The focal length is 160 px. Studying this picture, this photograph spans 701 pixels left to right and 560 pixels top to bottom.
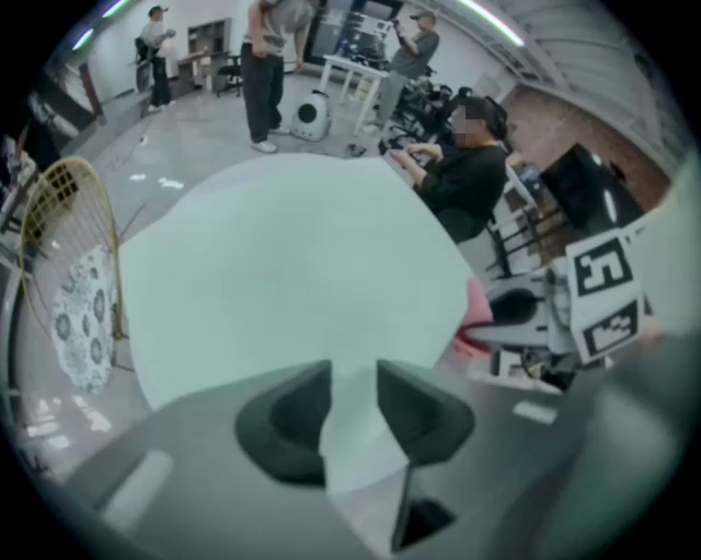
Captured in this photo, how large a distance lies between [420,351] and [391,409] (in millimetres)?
68

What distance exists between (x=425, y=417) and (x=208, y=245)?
6.47 inches

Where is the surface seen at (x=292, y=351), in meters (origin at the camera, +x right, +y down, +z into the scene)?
(-0.044, 0.052, 0.112)

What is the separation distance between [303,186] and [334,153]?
1569 millimetres

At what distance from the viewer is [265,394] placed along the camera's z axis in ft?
0.173

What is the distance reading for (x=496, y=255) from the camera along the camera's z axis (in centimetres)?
171.5

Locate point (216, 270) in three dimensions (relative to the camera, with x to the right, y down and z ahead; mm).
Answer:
(-94, -7, 95)

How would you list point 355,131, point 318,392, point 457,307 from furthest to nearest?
point 355,131 → point 457,307 → point 318,392

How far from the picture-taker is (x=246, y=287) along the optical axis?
0.328 feet

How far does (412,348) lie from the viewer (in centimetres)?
13.1

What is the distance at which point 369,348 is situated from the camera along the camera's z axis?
125 mm

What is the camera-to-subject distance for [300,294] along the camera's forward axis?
11.0cm

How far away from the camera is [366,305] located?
0.428 ft

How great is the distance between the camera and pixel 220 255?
3.92 inches

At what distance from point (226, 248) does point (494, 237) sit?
270.7cm

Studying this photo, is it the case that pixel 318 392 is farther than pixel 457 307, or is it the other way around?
pixel 457 307

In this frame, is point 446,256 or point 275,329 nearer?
point 275,329

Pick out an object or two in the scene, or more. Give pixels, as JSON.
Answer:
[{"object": "flat green sheet", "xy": [286, 273]}]
